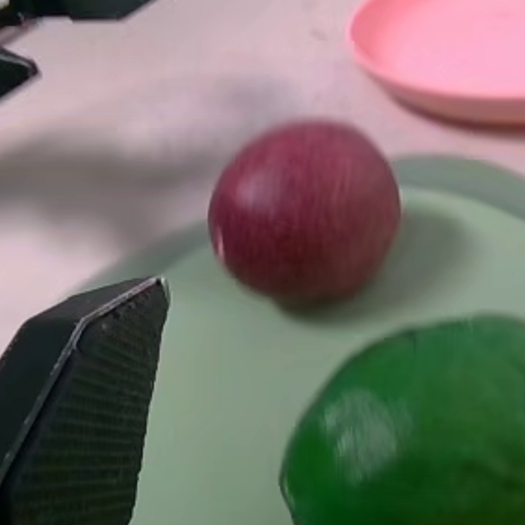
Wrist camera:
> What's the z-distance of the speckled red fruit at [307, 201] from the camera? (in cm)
22.2 cm.
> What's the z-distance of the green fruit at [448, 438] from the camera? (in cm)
14.8 cm.
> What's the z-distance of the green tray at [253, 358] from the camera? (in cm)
24.0 cm.
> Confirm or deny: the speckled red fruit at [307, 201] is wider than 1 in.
Yes.
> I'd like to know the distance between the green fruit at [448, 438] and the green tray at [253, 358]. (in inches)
4.1 in.
